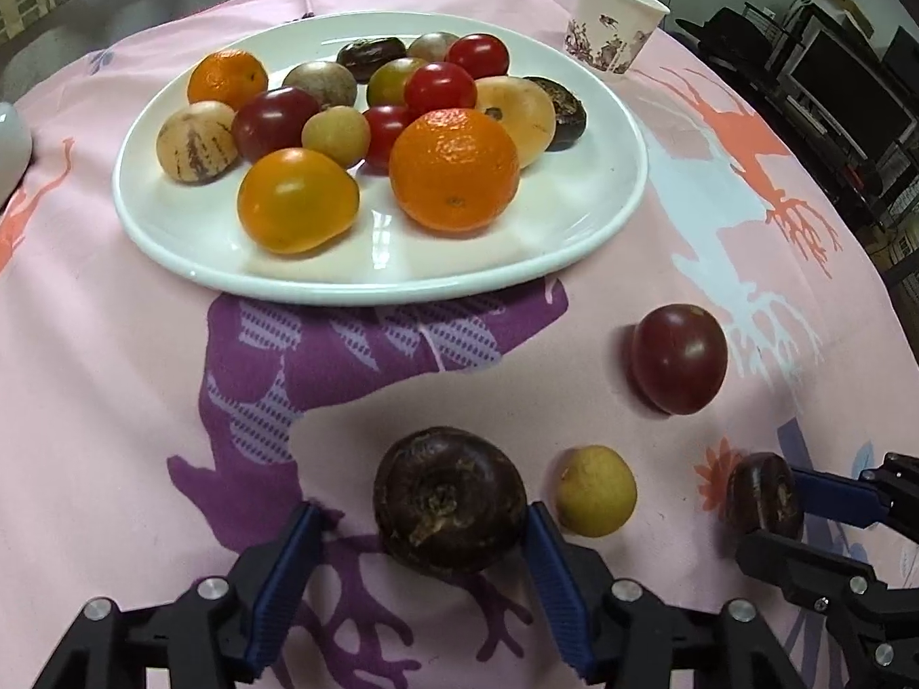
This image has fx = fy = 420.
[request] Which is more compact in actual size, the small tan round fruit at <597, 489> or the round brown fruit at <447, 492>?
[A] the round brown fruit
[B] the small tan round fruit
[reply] [B]
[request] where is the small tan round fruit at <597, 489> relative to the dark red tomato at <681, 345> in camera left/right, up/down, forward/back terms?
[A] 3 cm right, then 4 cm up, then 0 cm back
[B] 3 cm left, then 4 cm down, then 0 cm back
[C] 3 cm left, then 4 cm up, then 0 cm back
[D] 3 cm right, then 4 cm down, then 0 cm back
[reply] [B]
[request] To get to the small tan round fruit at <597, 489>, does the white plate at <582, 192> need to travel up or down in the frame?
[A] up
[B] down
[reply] [B]
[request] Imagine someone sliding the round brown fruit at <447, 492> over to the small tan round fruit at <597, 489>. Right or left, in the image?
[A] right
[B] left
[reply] [A]
